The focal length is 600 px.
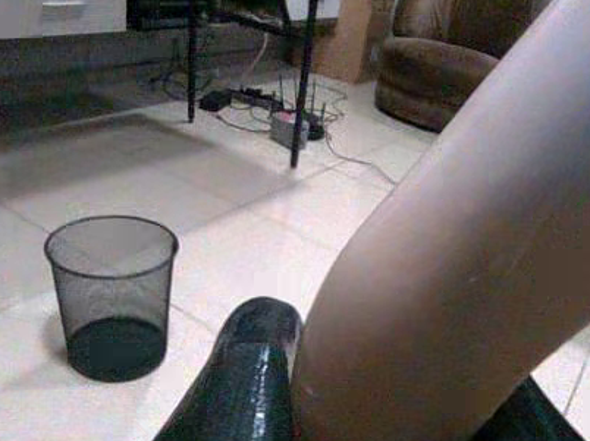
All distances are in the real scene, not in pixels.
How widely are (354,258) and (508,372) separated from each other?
0.061ft

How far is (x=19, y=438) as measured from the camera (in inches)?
35.19

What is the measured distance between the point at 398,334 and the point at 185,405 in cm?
2.3

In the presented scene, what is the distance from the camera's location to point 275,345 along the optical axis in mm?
69

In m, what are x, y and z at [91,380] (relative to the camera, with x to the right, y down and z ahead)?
(-0.353, 0.278, 1.018)

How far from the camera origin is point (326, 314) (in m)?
0.062

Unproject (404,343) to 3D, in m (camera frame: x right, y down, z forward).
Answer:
(0.010, 0.012, 0.056)

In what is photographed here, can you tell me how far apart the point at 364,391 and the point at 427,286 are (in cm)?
1.3

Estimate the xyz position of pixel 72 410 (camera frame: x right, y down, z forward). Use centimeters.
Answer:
(-36.4, 31.2, 95.4)

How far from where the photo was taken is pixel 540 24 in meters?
0.061

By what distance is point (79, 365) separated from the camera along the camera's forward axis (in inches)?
40.47

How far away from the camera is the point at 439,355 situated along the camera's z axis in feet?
0.180

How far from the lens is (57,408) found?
3.128 feet

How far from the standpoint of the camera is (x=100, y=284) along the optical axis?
954mm

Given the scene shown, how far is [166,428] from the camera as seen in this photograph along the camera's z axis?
0.058 m

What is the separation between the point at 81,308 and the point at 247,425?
3.267 feet
